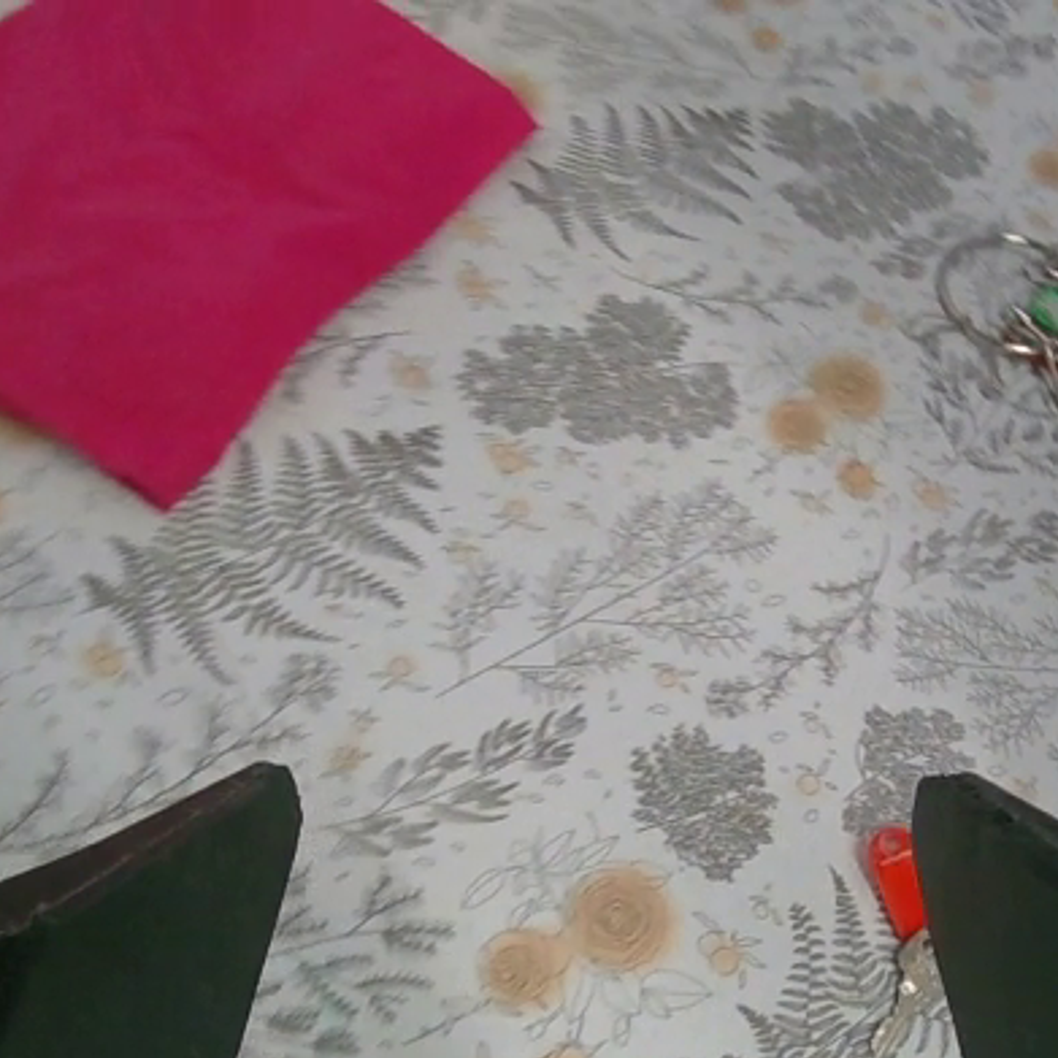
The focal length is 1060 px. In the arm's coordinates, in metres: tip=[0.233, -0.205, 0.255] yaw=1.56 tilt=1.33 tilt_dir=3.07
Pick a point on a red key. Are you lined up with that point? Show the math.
Red key: pixel (899, 907)
Where the gripper would land if it went straight down: (440, 1011)
Offset right in the picture ≈ 0.174 m
Offset up in the picture ≈ 0.043 m
Picture right, in the arm's axes = (cos(yaw), sin(yaw)) = (cos(1.56), sin(1.56)) = (0.011, 1.000)
Picture up, in the arm's axes = (-sin(yaw), cos(yaw)) = (-1.000, 0.011)
Move = offset right × picture right + offset up × picture up = 0.174 × (0.011, 1.000) + 0.043 × (-1.000, 0.011) = (-0.041, 0.174) m
New position = tip + move = (0.233, -0.205) + (-0.041, 0.174) = (0.192, -0.031) m
Length of the move = √((-0.041)² + 0.174²) = 0.179 m
Lined up (within 0.02 m)? 0.179 ≥ 0.02, so no
